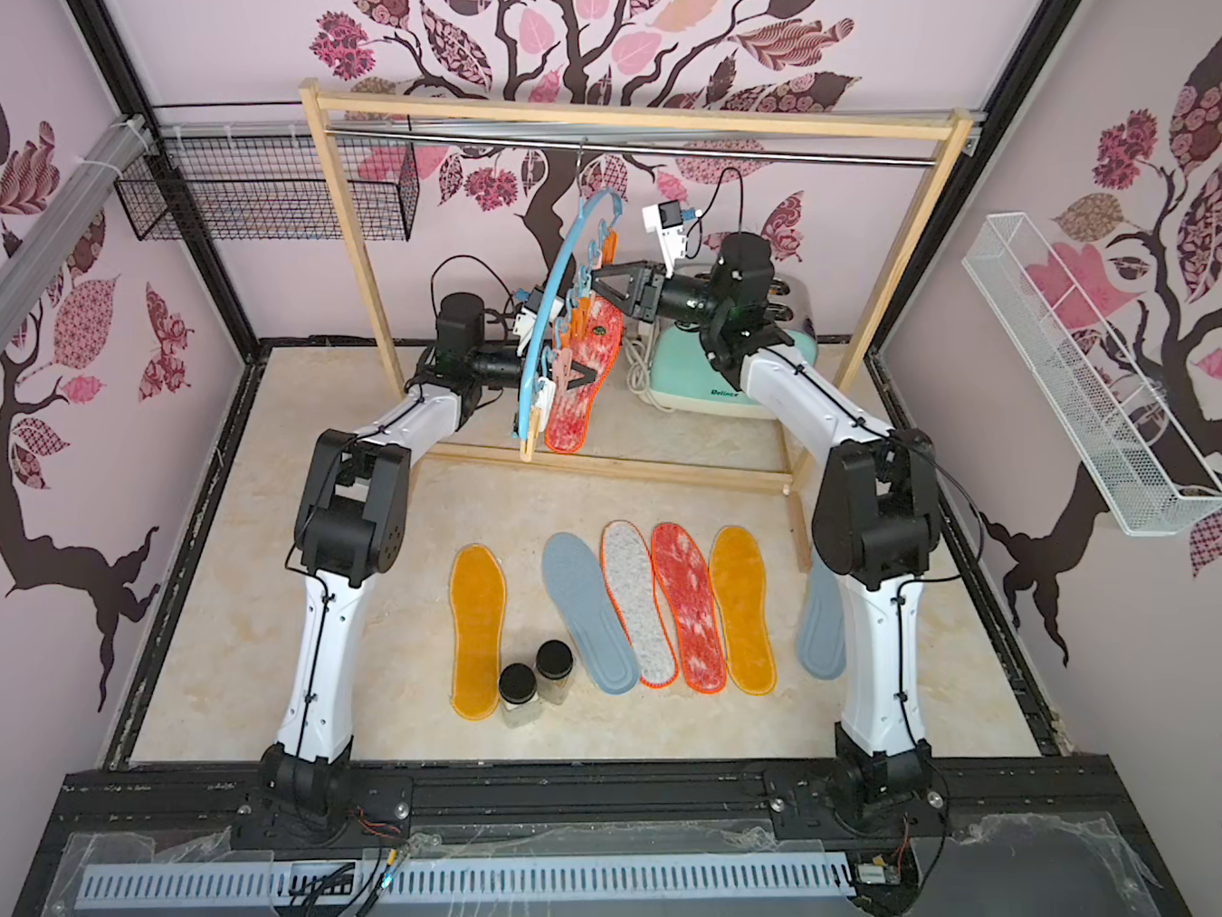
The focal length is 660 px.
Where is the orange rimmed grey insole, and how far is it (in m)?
(625, 553), 0.956 m
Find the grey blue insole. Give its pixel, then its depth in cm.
(570, 563), 95.4 cm
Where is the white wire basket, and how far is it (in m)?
(1103, 421), 0.782 m
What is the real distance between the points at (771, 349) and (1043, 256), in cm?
45.2
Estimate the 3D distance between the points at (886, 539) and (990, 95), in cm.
72.0
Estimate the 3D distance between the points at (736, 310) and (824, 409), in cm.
17.6
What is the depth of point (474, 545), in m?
0.970
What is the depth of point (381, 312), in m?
0.840
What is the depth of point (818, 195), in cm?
105.9
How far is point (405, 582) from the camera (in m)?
0.931
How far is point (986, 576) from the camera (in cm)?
99.1
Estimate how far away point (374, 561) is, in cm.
62.4
